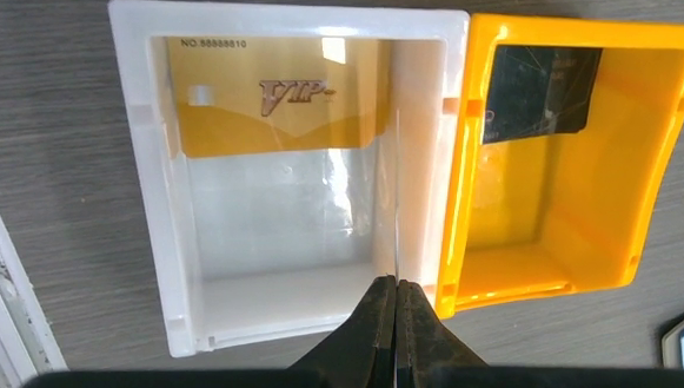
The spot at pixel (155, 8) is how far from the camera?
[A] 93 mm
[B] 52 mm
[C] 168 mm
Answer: C
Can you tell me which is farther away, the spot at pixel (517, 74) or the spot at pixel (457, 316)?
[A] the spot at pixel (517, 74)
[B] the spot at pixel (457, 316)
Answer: B
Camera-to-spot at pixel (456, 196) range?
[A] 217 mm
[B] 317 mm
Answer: A
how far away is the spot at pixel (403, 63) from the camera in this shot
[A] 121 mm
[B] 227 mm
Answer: B
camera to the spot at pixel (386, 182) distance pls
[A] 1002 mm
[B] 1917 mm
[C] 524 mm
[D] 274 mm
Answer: D
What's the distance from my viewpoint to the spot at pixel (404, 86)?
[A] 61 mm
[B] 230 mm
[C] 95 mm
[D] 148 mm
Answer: B
